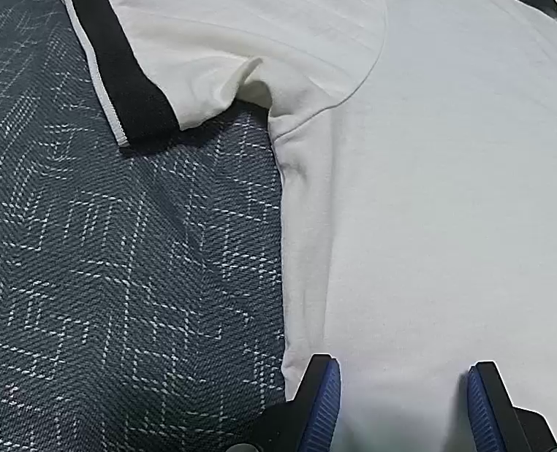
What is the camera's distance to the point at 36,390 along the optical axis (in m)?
0.097

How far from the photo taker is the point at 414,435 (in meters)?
0.105

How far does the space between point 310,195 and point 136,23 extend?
0.316 ft

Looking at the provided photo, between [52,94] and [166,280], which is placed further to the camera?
[52,94]

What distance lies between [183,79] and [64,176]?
49 millimetres

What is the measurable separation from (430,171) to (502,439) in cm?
10.1

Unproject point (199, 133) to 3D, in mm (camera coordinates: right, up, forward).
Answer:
(-27, 30, 145)

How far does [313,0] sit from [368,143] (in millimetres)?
84

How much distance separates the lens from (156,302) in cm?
11.5

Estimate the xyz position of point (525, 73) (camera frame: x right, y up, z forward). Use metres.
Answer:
(0.126, 0.084, 0.200)

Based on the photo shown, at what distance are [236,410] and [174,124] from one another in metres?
0.084

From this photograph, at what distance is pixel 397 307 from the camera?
0.125m

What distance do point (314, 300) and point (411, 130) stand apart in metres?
0.079

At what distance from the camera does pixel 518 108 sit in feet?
0.597

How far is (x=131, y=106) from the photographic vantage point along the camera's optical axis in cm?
13.5

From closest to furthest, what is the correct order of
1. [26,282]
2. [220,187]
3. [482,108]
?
[26,282], [220,187], [482,108]

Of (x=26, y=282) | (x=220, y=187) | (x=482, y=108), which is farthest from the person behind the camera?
(x=482, y=108)

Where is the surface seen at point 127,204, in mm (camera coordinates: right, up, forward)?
(-45, 6, 127)

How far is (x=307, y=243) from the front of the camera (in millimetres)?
130

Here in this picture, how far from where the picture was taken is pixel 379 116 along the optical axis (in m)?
0.159

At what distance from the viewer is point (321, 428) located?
9.1 centimetres

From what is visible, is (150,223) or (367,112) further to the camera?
(367,112)

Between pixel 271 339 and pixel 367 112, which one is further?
pixel 367 112
